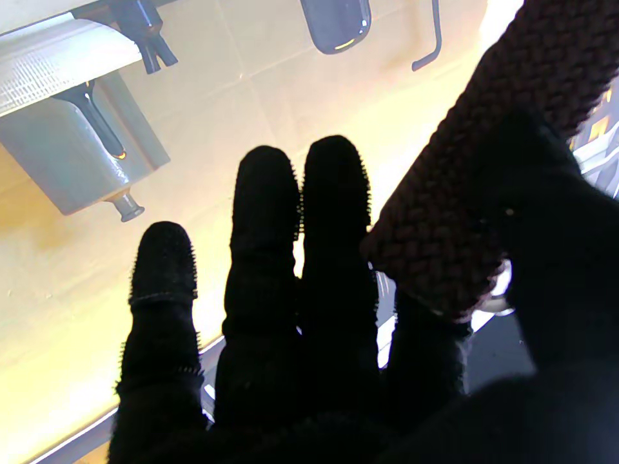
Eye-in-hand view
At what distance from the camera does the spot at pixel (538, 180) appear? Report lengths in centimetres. 6.9
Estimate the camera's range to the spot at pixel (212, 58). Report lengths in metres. 0.332
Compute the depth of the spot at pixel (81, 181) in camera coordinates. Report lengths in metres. 0.312
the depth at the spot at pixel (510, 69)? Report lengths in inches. 3.8
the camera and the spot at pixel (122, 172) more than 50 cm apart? no
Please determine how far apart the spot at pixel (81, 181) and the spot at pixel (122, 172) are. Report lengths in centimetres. 3.4
